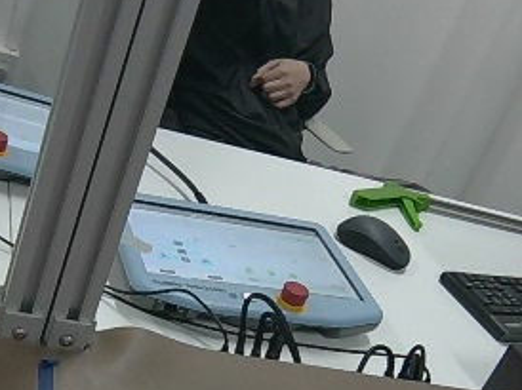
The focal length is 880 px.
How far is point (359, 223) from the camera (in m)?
1.21
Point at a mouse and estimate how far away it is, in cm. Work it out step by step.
Position in the image: (370, 236)
Edge pixels: (342, 222), (410, 256)
Apparent span = √((410 − 342)² + (256 − 222)²) = 76 px
Real span ≈ 10.4 cm
Depth = focal length × real span ÷ apparent span = 880 × 10.4 ÷ 76 = 120.4 cm
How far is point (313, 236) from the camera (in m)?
1.11
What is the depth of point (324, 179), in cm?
137.7
